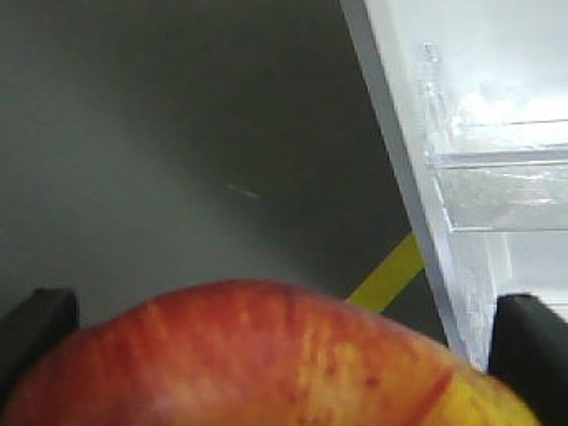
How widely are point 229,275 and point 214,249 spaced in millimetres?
63

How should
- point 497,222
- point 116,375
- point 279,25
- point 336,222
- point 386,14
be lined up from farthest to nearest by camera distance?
point 279,25 → point 336,222 → point 497,222 → point 386,14 → point 116,375

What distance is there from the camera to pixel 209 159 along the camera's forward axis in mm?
1504

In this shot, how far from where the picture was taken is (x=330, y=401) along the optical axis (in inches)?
3.33

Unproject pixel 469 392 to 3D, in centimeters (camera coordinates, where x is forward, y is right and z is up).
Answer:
(8.9, 2.0, -1.9)

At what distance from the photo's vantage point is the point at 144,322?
0.302 feet

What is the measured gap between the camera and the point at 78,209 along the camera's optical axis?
5.032 feet

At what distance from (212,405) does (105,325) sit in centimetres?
1.9

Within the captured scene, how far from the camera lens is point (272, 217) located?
1.389 m

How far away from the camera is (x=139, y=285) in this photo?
4.646 feet

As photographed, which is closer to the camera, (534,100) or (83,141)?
(534,100)

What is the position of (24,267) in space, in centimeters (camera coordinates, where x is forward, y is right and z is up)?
(149.6, -46.6, -9.7)

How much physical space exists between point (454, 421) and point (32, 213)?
1.560 metres

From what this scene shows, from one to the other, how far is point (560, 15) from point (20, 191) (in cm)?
136.5

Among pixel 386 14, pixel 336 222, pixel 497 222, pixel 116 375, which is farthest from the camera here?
pixel 336 222

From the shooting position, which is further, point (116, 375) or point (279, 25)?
point (279, 25)

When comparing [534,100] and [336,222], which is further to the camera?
[336,222]

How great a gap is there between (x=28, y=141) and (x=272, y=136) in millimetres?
529

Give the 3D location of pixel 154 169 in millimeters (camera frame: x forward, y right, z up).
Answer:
(1525, -239, 81)

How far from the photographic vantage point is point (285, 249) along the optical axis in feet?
4.409

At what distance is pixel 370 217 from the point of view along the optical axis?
4.311ft

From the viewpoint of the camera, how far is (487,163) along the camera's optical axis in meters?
0.452
